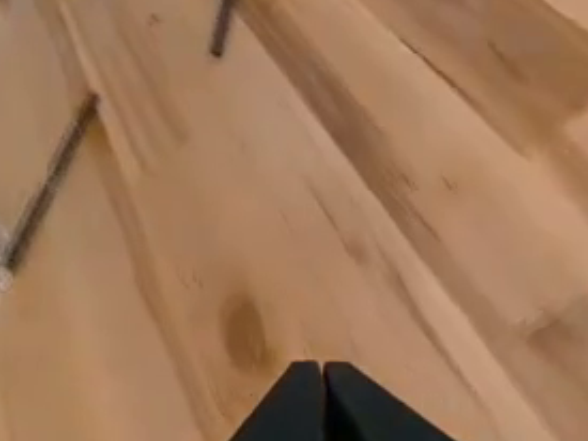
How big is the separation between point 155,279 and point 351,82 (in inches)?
4.40

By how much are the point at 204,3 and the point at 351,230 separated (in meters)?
0.181

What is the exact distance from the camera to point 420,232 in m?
0.228

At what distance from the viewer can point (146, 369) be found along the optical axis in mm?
257

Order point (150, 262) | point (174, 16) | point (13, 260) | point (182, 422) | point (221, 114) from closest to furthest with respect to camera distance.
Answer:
point (182, 422) → point (150, 262) → point (221, 114) → point (13, 260) → point (174, 16)

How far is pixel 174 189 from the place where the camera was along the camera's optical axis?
302mm

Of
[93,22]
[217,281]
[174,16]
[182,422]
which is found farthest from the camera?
[93,22]

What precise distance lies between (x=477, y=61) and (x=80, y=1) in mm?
285

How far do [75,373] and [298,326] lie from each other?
0.339 ft

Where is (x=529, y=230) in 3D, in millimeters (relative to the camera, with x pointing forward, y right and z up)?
(210, 70, -3)

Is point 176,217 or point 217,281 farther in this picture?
point 176,217

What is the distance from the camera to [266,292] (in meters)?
0.247

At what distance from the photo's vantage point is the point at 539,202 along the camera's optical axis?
8.36 inches

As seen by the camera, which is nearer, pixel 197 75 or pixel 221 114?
pixel 221 114

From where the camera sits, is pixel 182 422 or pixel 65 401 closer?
pixel 182 422

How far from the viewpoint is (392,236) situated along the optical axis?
23.3 cm

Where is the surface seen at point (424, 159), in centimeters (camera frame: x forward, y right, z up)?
(24.2, 4.5, 2.1)

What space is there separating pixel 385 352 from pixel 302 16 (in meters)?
0.170

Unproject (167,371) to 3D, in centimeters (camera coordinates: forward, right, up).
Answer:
(25.1, -4.7, -5.6)

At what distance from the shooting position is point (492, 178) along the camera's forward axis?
0.739ft

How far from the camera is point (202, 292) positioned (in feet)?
0.861

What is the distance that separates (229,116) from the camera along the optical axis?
0.307 metres

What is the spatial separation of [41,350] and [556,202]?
0.706 ft
